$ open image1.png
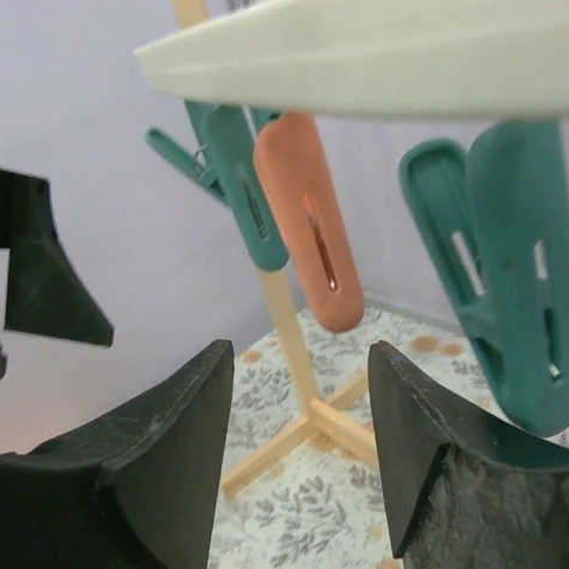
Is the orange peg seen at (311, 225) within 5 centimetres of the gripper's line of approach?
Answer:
yes
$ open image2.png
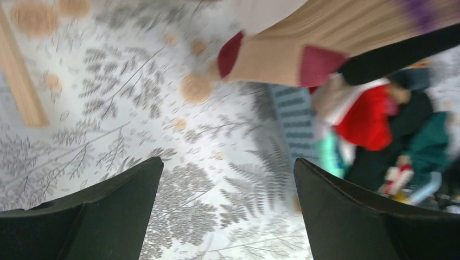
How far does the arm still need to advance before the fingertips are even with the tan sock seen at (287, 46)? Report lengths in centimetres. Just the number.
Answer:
9.5
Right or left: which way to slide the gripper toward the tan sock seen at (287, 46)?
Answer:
right
